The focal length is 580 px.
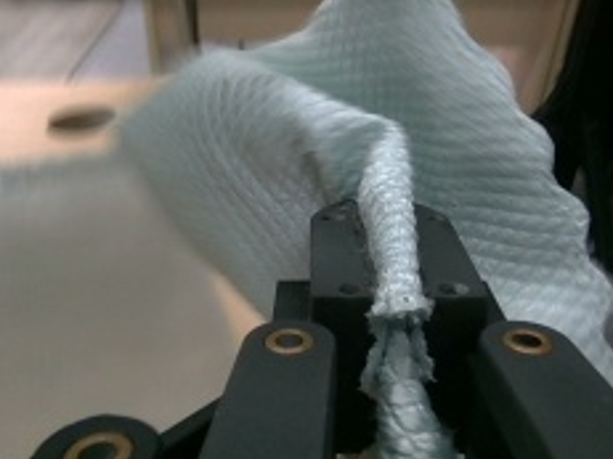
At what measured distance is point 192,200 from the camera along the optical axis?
14.5 centimetres

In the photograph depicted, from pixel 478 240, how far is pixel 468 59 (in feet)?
0.151

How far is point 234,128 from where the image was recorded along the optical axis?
14.5 cm

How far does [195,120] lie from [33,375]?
156mm

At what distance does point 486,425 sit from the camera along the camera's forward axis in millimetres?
73

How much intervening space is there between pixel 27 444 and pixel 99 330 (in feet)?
0.198

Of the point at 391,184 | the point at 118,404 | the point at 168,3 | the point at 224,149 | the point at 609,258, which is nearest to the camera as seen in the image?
the point at 391,184

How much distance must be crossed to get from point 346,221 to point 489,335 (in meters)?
0.039

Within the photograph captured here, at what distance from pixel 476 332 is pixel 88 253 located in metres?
0.274

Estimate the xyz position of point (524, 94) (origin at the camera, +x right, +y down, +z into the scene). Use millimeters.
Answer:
(709, -441, 1843)

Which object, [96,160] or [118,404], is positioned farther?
[96,160]

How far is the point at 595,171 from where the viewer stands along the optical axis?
1.367m

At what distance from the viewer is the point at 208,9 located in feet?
5.061

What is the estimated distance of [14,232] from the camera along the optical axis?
32.9 centimetres

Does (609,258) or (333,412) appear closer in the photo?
(333,412)

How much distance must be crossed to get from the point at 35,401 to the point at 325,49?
18.2 cm

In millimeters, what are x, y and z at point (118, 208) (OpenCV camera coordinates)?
(-113, -13, 351)

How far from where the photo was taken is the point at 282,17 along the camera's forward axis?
1581mm

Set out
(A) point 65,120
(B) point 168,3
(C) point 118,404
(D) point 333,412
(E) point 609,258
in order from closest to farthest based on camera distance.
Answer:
(D) point 333,412 → (C) point 118,404 → (A) point 65,120 → (E) point 609,258 → (B) point 168,3

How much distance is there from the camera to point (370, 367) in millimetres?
80

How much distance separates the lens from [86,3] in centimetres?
311.8

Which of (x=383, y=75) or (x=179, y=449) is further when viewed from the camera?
(x=383, y=75)

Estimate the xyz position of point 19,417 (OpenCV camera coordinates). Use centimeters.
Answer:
(-11.2, 7.4, 23.0)
